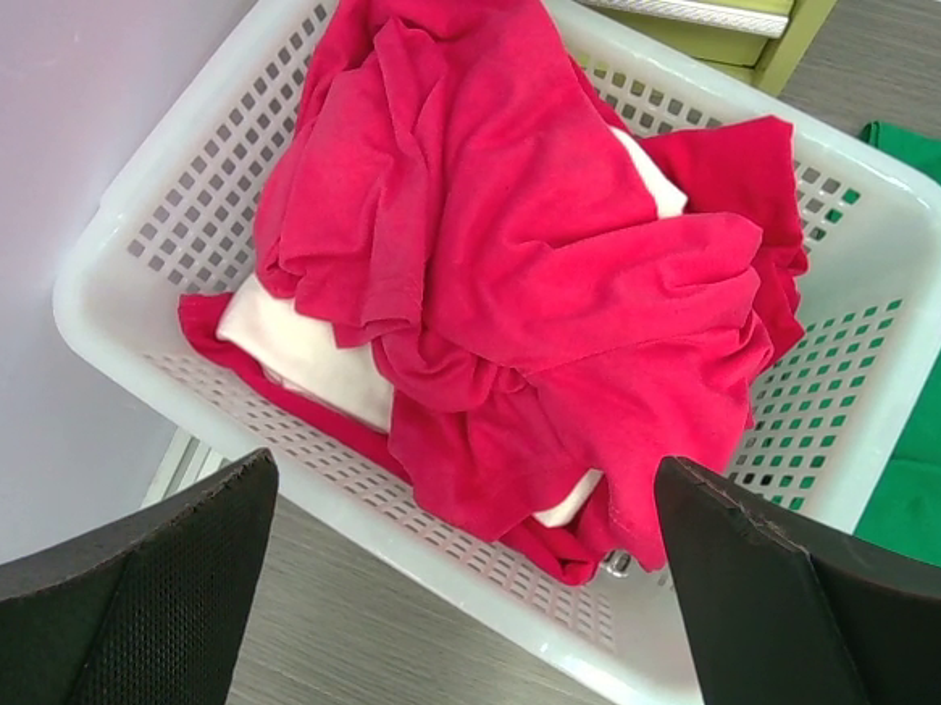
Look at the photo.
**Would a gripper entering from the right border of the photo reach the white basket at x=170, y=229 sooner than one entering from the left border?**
no

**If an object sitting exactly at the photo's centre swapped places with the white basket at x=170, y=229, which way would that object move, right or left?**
left

